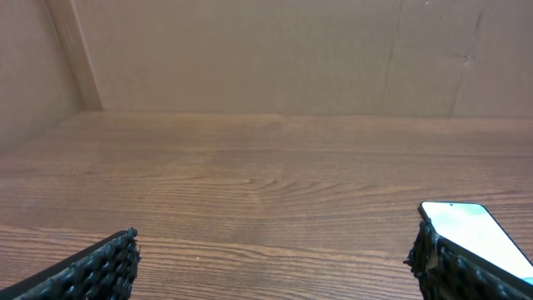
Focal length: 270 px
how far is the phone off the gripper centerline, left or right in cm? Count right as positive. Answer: 22.8
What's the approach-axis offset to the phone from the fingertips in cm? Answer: 17.0
